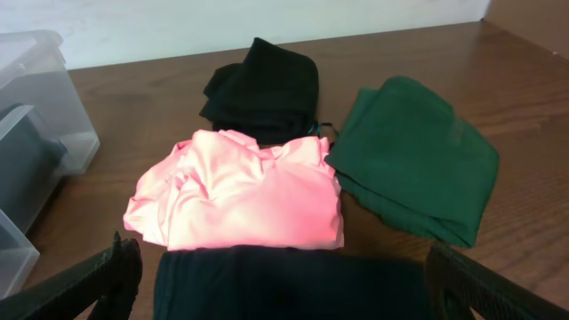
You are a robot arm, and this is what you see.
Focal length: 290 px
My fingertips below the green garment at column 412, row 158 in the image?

yes

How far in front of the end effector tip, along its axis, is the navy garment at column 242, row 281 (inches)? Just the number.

2.9

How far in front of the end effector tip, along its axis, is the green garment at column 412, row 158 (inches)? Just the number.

5.8

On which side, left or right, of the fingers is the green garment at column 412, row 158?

right

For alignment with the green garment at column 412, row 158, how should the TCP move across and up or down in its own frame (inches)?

4.2 right, then 1.1 down

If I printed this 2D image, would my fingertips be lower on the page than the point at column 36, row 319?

no

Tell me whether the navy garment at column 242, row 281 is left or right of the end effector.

left

